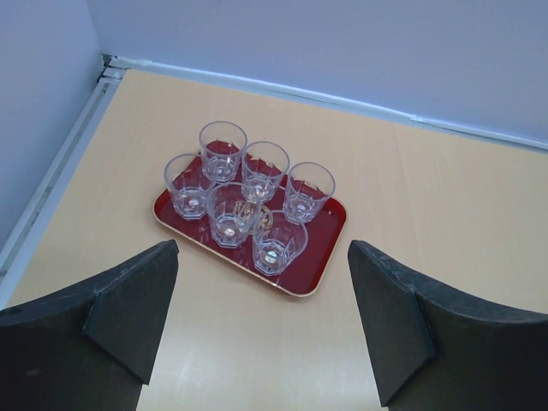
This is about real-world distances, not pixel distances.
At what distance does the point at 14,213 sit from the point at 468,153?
0.75m

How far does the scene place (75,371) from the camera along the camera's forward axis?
0.08 meters

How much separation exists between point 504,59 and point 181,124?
56.0 cm

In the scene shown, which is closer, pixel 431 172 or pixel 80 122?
pixel 80 122

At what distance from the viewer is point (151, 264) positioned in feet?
0.40

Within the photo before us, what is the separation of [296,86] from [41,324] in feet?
2.11

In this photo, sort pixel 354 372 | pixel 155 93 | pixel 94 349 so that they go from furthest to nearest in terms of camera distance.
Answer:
pixel 155 93, pixel 354 372, pixel 94 349

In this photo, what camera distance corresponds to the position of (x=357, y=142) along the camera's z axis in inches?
23.48

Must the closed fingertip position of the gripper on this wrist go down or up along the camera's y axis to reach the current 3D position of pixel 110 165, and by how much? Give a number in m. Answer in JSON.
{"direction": "up", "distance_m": 0.080}

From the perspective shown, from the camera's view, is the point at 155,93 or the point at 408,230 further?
the point at 155,93

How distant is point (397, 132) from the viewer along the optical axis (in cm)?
63.3

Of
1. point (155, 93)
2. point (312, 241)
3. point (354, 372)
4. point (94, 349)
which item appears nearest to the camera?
point (94, 349)

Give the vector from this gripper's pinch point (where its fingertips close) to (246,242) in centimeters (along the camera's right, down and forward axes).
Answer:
(-3.4, 2.7, 29.8)

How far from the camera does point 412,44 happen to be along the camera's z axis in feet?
1.83

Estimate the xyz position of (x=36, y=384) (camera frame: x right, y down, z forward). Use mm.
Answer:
(-47, 34, 65)

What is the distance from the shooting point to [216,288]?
1.334ft

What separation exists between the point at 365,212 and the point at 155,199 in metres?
0.31

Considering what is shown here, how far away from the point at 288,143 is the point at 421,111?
0.31 m

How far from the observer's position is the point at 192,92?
0.58 m

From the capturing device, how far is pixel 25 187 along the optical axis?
44.6 cm

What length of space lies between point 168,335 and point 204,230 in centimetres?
13.6

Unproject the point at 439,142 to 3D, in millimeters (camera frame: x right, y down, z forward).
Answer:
(315, -131, 641)

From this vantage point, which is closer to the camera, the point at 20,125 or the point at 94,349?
the point at 94,349

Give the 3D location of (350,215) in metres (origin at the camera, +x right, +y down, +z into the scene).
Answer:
(0.112, 0.007, 0.506)

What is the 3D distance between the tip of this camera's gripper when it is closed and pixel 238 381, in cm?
26.9

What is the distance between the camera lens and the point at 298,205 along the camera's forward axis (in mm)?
482

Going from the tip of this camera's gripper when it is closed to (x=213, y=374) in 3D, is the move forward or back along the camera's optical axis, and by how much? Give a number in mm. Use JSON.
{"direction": "forward", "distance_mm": 207}
